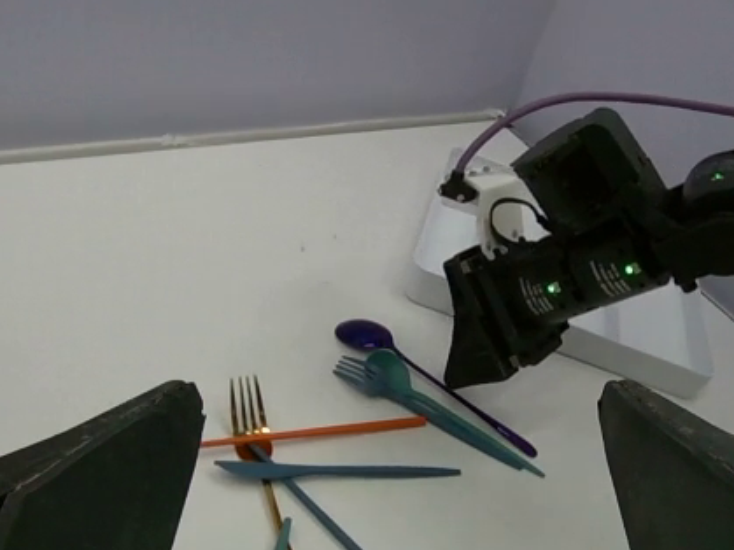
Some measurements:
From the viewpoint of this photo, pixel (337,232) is 28.9 in away.
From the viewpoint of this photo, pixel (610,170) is 16.4 in away.
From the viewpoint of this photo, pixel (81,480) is 3.9 in away.
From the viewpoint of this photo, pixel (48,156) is 28.2 in away.
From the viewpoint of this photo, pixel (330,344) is 23.8 in away.
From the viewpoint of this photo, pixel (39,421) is 19.0 in away.
